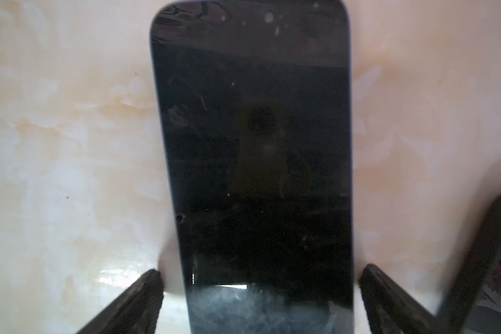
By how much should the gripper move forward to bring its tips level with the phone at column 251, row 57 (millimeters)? about 22 millimeters
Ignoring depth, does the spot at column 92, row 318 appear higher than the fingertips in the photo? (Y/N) N
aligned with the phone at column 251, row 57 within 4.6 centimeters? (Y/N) N
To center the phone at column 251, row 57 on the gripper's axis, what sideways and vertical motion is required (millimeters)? left by 2 millimeters, then up by 83 millimeters
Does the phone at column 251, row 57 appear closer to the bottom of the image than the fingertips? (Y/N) N
